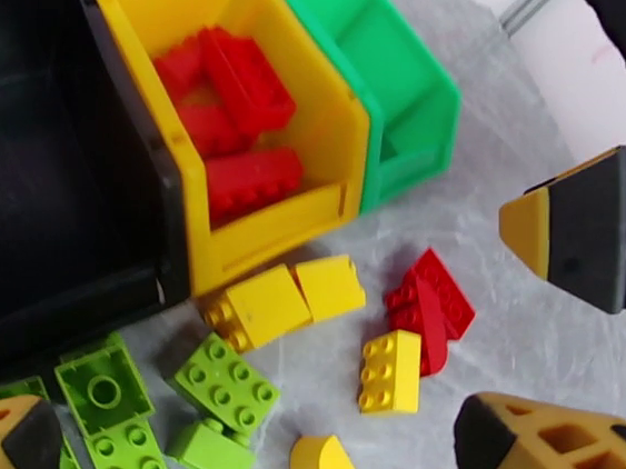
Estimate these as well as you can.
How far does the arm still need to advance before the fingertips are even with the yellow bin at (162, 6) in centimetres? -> Approximately 23.9 cm
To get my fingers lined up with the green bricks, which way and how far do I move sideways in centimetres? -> Left 1.9 cm
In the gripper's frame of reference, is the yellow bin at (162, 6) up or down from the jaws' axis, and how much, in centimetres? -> Up 6.6 cm
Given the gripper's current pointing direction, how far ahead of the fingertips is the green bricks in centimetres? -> Approximately 9.0 cm
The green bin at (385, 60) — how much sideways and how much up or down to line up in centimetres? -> Right 10.2 cm, up 1.7 cm
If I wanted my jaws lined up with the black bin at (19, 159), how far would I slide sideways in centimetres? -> Left 13.5 cm
